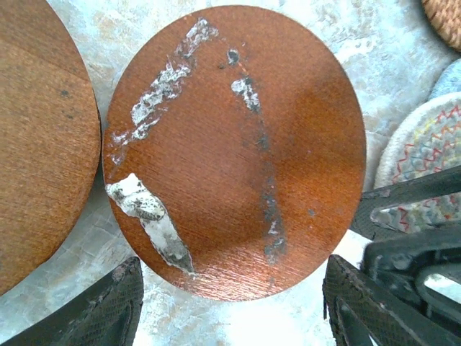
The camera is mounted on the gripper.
From the lens, the grey coaster at (449, 83) is about 6.3 in away.
Relative to the end effector, the grey coaster at (449, 83) falls on the right.
For the arm to point straight at the grey coaster at (449, 83), its up/down shift in the gripper's own frame is 1.8 in up.
